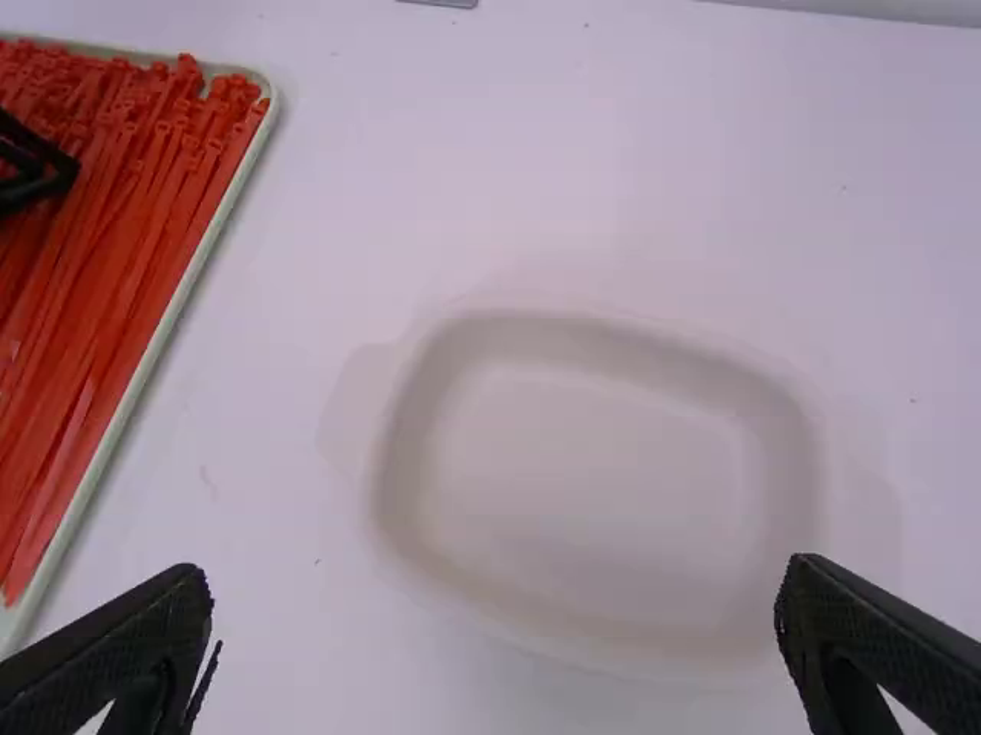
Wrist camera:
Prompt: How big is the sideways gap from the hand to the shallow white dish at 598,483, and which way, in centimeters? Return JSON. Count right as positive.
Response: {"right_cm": 4.8}

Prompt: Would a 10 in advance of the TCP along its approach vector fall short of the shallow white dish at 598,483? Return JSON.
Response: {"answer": false}

